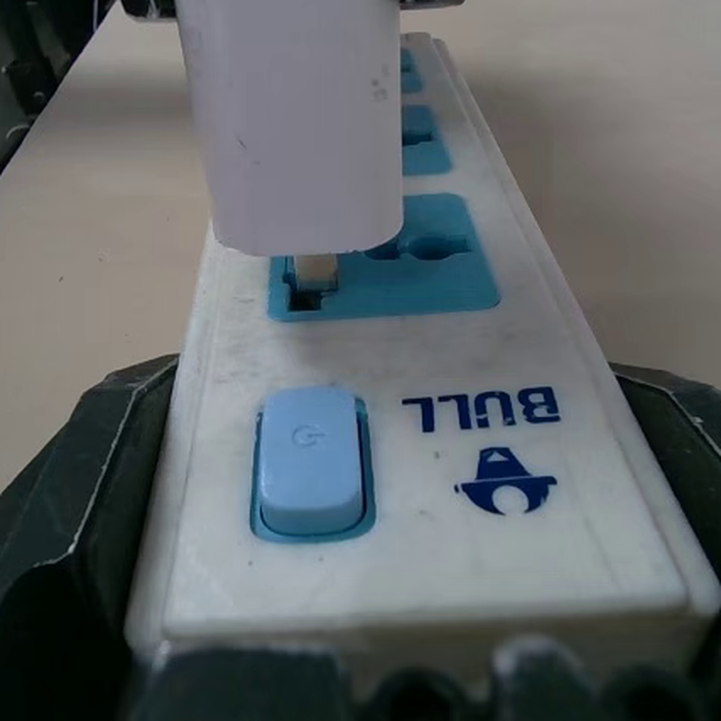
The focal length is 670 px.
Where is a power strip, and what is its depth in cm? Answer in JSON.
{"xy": [527, 517], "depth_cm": 6.6}
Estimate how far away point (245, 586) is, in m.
0.062
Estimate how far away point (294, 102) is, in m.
0.066
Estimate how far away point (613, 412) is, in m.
0.074
